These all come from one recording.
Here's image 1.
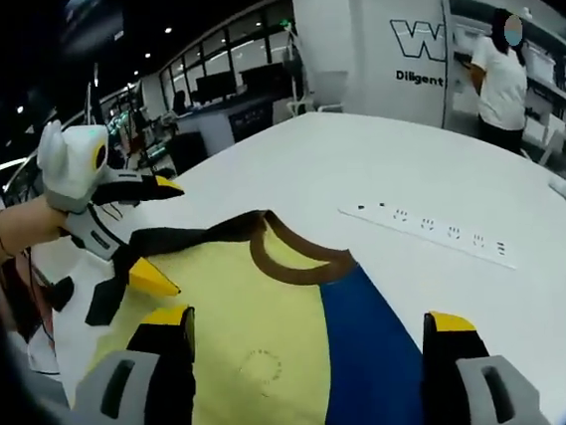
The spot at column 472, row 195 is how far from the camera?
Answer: approximately 0.265 m
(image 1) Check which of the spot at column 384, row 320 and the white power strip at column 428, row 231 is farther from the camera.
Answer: the white power strip at column 428, row 231
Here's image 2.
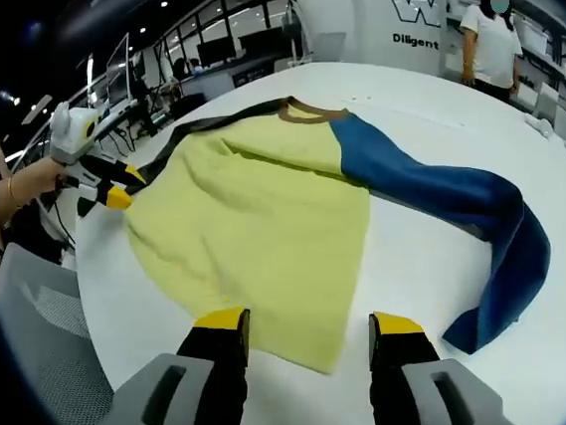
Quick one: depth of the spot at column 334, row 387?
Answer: approximately 0.091 m
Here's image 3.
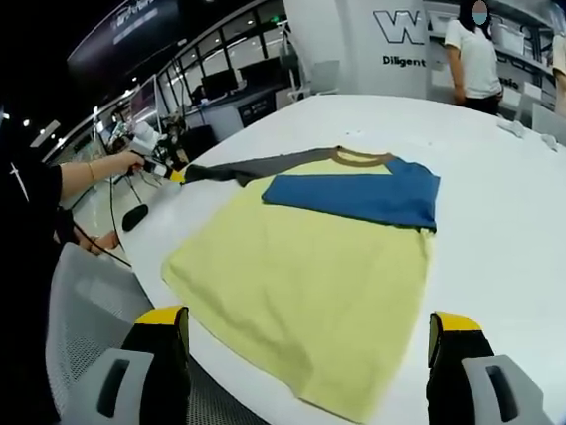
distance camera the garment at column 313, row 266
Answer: approximately 0.245 m
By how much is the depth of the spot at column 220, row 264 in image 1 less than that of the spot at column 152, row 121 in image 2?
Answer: 0.424 m
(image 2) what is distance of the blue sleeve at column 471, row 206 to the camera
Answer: approximately 0.132 m
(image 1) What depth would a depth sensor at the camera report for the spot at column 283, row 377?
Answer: approximately 0.135 m
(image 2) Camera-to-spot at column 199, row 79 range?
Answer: approximately 1.908 m
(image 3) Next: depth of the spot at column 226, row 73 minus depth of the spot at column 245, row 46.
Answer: approximately -0.597 m
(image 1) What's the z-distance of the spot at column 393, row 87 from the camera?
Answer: approximately 1.763 m
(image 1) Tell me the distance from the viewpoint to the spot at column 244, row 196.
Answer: approximately 0.383 m
